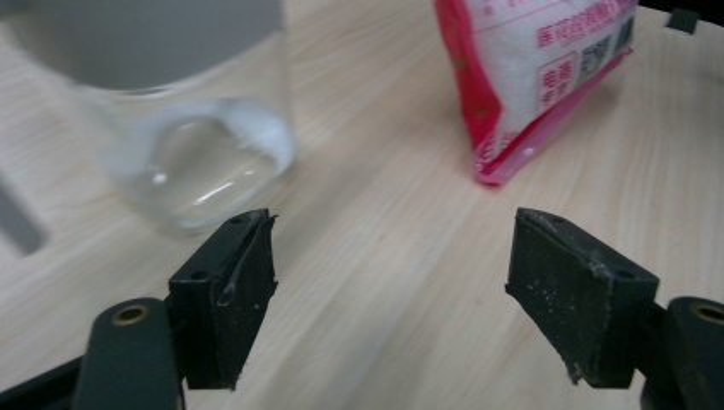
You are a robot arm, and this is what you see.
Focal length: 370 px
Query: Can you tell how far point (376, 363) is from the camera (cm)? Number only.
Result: 12.4
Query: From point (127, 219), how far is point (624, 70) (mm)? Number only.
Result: 331
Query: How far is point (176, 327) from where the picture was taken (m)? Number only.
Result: 0.066
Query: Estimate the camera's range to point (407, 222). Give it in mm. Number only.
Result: 164
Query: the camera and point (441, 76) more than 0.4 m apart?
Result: no
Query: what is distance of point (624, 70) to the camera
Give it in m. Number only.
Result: 0.271
